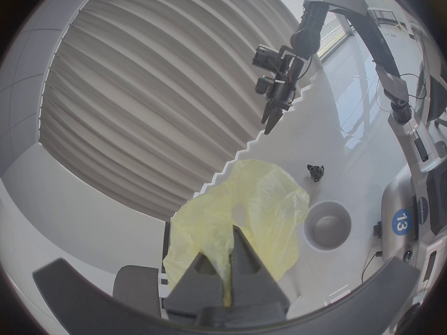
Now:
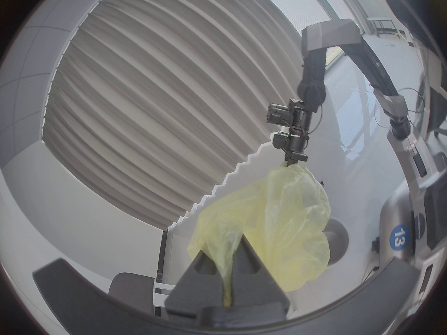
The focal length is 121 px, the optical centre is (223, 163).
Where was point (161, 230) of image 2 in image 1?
[163, 221]
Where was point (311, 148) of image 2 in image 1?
[311, 132]
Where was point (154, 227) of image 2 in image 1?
[156, 218]
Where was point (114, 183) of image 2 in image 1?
[114, 177]
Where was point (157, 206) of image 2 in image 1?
[158, 197]
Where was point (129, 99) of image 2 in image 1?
[125, 90]
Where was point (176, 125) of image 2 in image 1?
[174, 114]
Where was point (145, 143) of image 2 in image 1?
[144, 133]
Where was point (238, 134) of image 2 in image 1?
[237, 121]
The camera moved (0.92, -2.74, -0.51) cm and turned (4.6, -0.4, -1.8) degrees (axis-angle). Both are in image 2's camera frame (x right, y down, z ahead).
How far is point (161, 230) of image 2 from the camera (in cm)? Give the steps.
Match in image 1: (163, 221)
Lens distortion: too large to triangulate
Depth ~ 189.2 cm
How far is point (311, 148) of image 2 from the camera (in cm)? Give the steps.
Match in image 1: (311, 132)
Lens distortion: too large to triangulate
Depth ~ 91.7 cm
